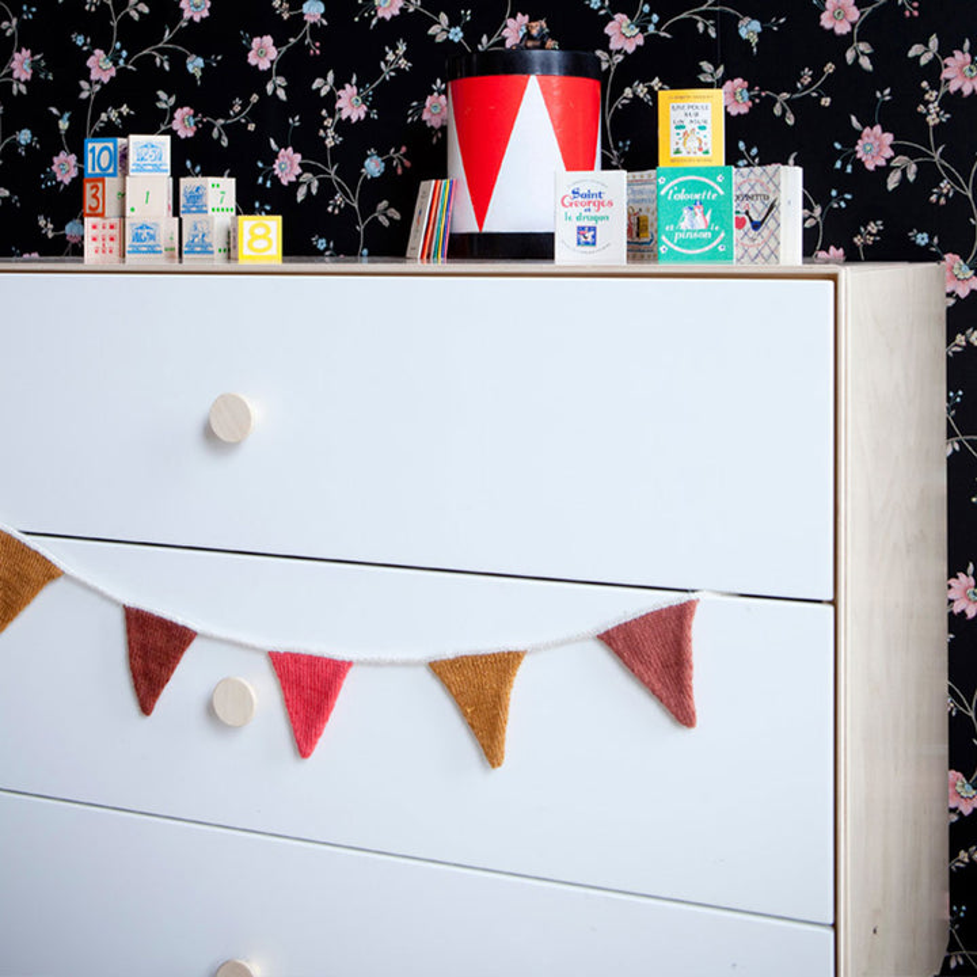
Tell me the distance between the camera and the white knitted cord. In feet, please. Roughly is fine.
About 5 ft
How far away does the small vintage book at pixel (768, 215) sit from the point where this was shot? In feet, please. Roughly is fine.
About 5 ft
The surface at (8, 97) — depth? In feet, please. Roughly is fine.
About 7 ft
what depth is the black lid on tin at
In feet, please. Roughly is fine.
About 5 ft
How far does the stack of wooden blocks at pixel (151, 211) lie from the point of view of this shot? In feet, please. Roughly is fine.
About 6 ft
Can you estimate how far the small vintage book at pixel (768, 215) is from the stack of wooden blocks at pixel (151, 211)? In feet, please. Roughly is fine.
About 2 ft
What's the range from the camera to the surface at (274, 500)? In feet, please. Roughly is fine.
About 5 ft
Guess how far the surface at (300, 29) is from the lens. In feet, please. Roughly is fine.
About 6 ft
